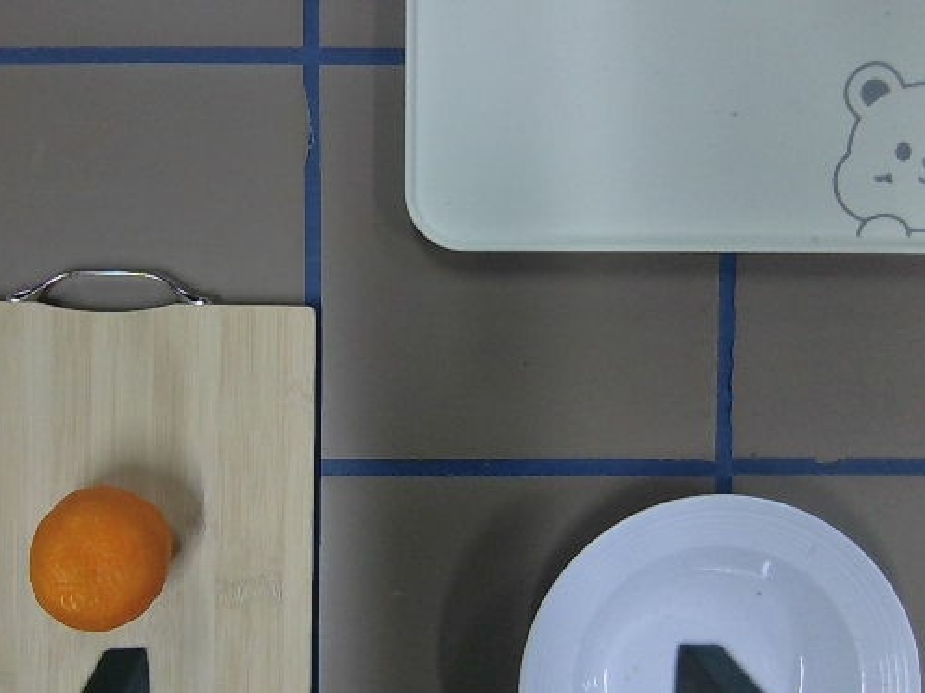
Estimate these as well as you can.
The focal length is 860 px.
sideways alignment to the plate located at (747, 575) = right 219 mm
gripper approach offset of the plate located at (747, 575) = 323 mm
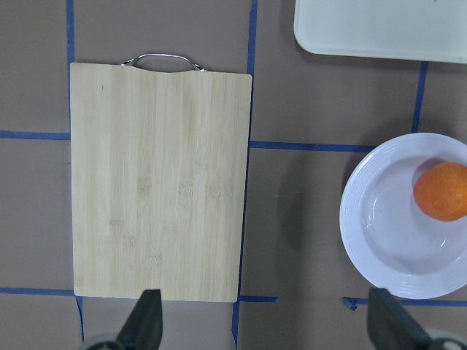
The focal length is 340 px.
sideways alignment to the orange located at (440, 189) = right 248 mm
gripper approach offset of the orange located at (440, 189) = 278 mm
